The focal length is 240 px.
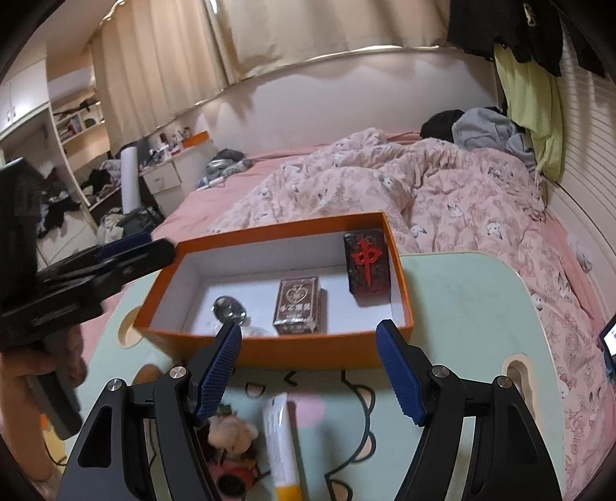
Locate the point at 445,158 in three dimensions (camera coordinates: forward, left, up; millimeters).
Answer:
(721, -504, 342)

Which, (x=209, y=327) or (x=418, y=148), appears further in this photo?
(x=418, y=148)

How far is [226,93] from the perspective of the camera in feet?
4.039

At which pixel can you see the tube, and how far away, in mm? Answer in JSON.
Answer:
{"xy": [283, 444], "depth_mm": 125}

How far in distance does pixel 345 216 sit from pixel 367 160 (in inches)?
28.35

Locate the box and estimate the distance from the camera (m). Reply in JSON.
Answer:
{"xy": [269, 347], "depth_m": 0.150}

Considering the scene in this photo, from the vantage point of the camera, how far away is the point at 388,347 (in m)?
0.091

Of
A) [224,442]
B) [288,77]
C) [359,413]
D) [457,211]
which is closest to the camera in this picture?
[224,442]

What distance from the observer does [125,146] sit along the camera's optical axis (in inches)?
57.37

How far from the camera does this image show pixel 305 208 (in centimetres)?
70.2

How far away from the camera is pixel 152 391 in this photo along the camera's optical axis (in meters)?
0.059

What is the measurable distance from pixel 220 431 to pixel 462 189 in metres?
0.792

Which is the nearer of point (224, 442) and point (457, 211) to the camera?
point (224, 442)

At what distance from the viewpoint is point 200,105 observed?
51.80 inches

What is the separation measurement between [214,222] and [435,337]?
2.848 feet

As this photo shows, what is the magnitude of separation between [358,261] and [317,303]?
5.4cm

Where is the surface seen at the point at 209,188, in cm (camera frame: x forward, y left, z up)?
(135.2, 61.2, 39.1)

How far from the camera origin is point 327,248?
0.248 metres

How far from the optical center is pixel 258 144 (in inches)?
56.71
